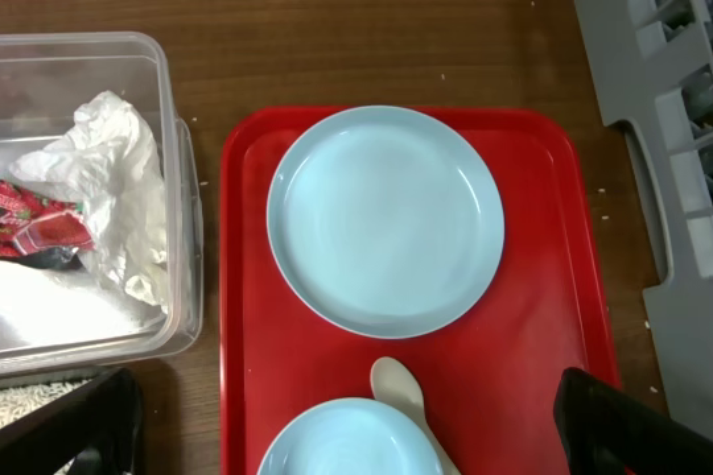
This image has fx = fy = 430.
Query: Which way and how far, on each of its three axes, should the hand travel to reach the light blue bowl at (x=338, y=442)? Answer in centimeters. Tell me briefly.
Result: Travel 0.8 centimetres left, 18.5 centimetres down and 13.3 centimetres forward.
Query: Left or right of the claw is the plate at (x=384, y=217)? Tell me briefly.
Result: Right, judging by the image.
Query: Please report the distance between the lens and the napkin at (x=112, y=172). Answer in centimeters. Tell me briefly.
Result: 26.1 centimetres, roughly.
